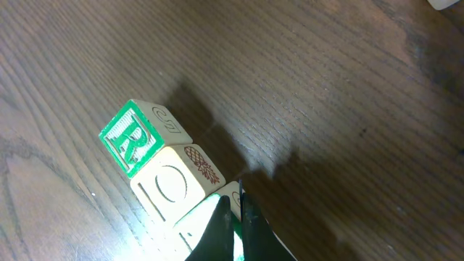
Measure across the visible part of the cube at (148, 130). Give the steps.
Real span ≈ 3.8 cm
Edges: (113, 157), (170, 114)
Span in pixels = √((170 - 113)² + (157 - 114)²) = 71 px
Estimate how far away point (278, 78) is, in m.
0.125
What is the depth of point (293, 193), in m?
0.120
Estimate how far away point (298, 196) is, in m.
0.120
